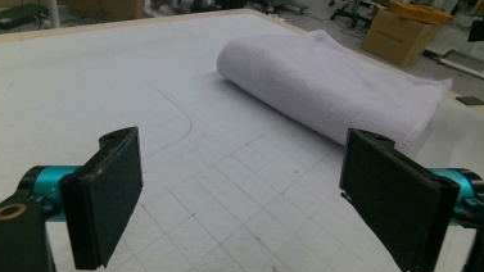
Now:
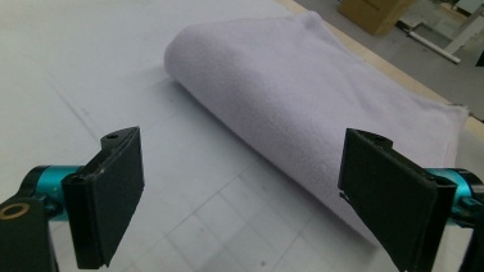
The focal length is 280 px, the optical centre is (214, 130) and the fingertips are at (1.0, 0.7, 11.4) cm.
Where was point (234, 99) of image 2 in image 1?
[266, 79]
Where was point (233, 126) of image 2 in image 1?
[267, 99]
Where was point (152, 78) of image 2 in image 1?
[208, 78]
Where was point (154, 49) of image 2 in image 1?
[207, 63]
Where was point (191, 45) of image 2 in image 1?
[234, 50]
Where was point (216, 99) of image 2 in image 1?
[254, 81]
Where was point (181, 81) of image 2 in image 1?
[229, 77]
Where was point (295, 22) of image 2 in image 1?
[307, 37]
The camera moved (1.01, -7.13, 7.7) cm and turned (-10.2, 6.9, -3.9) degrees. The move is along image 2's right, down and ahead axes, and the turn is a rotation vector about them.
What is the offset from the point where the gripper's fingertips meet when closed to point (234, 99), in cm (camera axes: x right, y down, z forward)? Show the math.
Same point in image 1: (266, 79)
Lens distortion: small
With the camera's turn undone = (266, 79) rotated by (10.2, -6.9, 3.9) degrees = (239, 29)
Parallax in y = 29 - 99 = -70 px
Pixels from centre = 29 - 130 = -101 px
Depth = (focal length · move down - pixels from centre · move ahead) / parallax = (280 · (-7.13) - (-101) · 7.7) / (-70) = (-1996.4 - (-777.7)) / (-70) = -1218.7 / (-70) = 17.4 cm
Right of the camera = (x - centre x) · depth / focal length = (234 - 214) · 17.4 / 280 = 1.2 cm
Down from the camera = (y - centre y) · depth / focal length = (99 - 130) · 17.4 / 280 = -1.9 cm
Offset = (right, down, depth) - fingertips = (1.2, -1.9, 17.4) - (1.0, 0.7, 11.4) = (0.2, -2.6, 6.0) cm
Would closing now pinch that exact spot? no
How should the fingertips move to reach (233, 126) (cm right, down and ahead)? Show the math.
Same point in image 1: (267, 99)
Lens distortion: small
With the camera's turn undone = (267, 99) rotated by (10.2, -6.9, 3.9) degrees = (238, 51)
Parallax in y = 51 - 126 = -75 px
Pixels from centre = 51 - 130 = -79 px
Depth = (focal length · move down - pixels from centre · move ahead) / parallax = (280 · (-7.13) - (-79) · 7.7) / (-75) = (-1996.4 - (-608.3)) / (-75) = -1388.1 / (-75) = 18.5 cm
Right of the camera = (x - centre x) · depth / focal length = (233 - 214) · 18.5 / 280 = 1.3 cm
Down from the camera = (y - centre y) · depth / focal length = (126 - 130) · 18.5 / 280 = -0.3 cm
Offset = (right, down, depth) - fingertips = (1.3, -0.3, 18.5) - (1.0, 0.7, 11.4) = (0.3, -1.0, 7.1) cm
Would closing now pinch that exact spot? no
